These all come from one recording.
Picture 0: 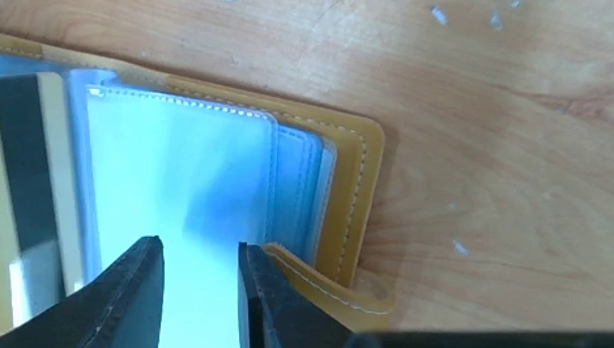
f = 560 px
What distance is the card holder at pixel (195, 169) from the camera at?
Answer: 14.7 centimeters.
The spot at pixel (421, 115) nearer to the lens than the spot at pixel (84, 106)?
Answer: Yes.
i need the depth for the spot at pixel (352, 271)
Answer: 14.7 centimeters.
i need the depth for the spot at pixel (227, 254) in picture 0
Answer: 15.5 centimeters.
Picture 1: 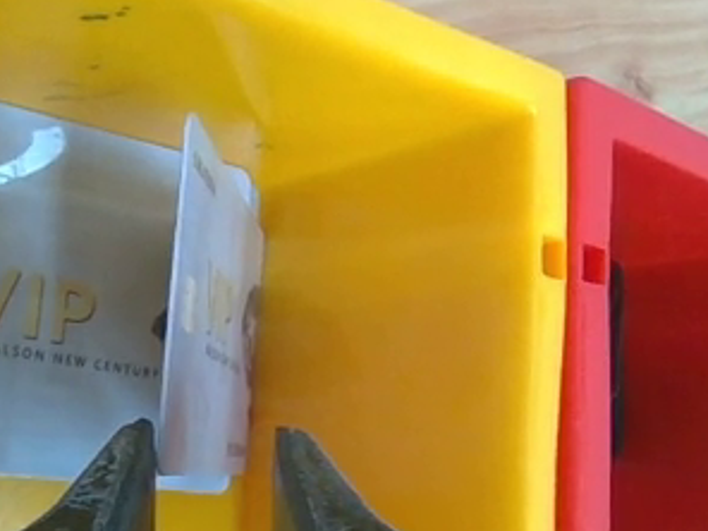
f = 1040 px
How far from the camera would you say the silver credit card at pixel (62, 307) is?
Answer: 18.8 centimeters.
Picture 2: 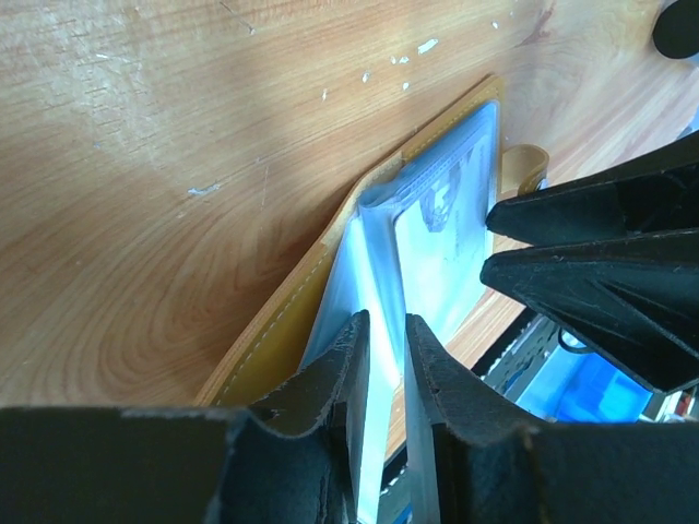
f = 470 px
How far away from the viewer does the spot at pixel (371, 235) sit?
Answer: 14.1 centimeters.
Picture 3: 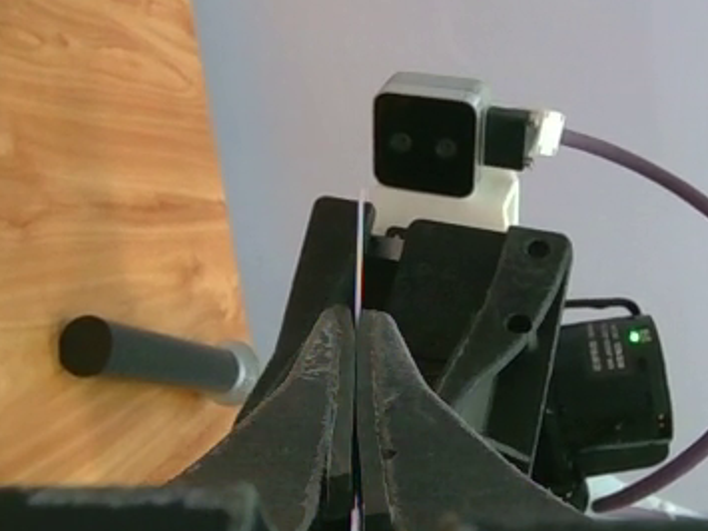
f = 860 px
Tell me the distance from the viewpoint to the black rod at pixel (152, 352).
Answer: 54.0 centimeters.
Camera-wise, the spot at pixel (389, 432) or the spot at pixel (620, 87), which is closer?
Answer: The spot at pixel (389, 432).
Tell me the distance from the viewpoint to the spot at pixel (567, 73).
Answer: 80.4 centimeters.
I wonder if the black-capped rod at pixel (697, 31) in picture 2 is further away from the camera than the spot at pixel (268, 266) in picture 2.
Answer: Yes.
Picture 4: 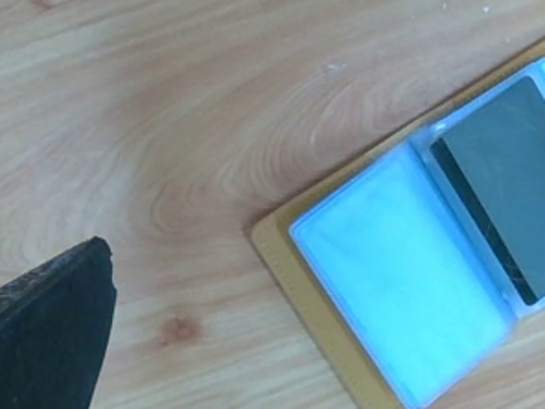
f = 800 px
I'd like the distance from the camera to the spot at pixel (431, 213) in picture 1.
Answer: 19.6 centimeters.
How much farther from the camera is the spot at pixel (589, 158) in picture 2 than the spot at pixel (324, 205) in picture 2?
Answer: 16.9 centimeters.
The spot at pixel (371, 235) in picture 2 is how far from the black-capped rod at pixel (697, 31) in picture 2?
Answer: 28.0 centimeters.
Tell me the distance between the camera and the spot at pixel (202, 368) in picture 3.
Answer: 60.9 centimeters.
